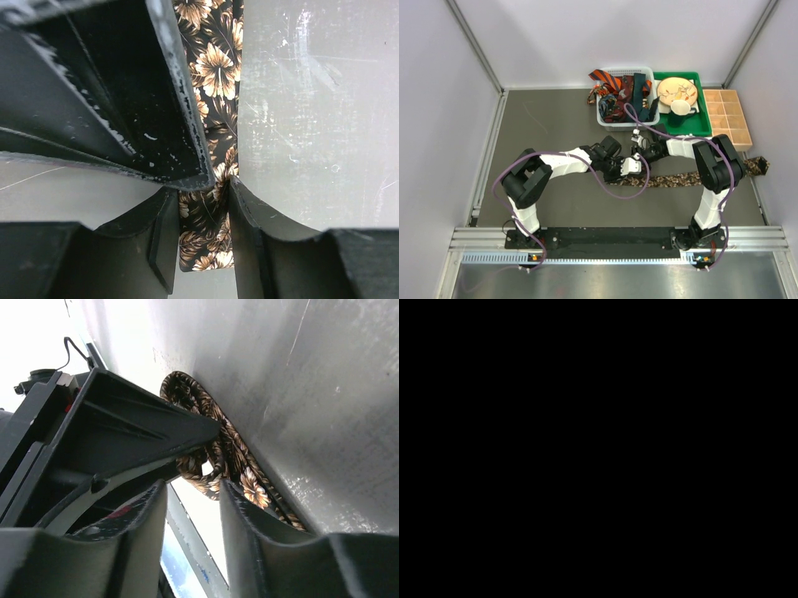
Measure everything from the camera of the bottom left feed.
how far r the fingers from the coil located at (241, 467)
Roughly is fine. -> Roughly 3 centimeters
